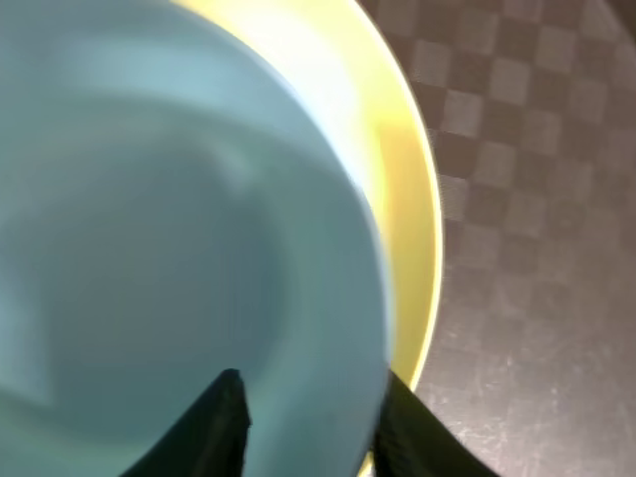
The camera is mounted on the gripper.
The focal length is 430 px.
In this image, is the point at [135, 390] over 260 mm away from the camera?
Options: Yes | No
No
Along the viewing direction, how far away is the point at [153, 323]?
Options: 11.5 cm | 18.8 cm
11.5 cm
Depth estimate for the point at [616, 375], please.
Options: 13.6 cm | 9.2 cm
13.6 cm
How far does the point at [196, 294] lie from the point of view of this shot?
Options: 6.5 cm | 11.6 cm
11.6 cm
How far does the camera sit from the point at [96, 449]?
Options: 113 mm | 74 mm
113 mm
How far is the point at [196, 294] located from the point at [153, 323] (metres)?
0.014 m
